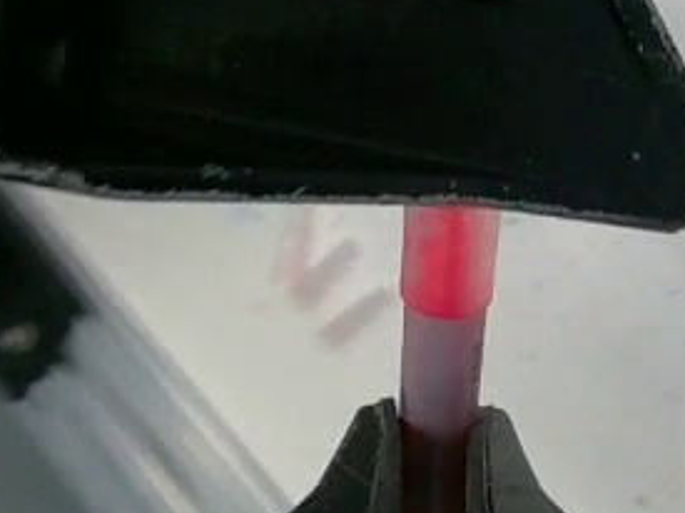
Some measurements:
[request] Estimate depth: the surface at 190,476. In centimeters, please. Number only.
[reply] 42.9
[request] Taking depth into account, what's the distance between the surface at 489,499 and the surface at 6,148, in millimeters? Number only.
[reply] 59
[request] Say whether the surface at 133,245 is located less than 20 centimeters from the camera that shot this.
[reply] Nope
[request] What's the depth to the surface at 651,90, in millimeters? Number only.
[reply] 106
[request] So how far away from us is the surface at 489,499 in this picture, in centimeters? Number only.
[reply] 10.4
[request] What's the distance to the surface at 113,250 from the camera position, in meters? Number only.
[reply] 0.450
